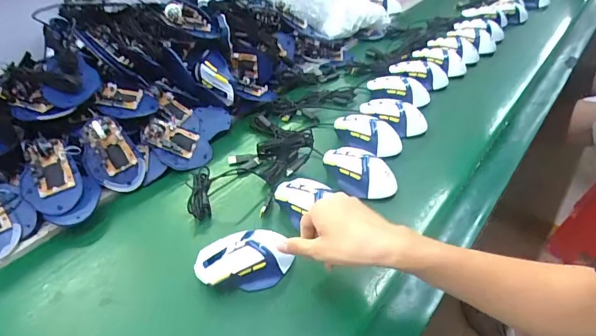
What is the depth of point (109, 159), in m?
0.575
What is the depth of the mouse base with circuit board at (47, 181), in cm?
54.3
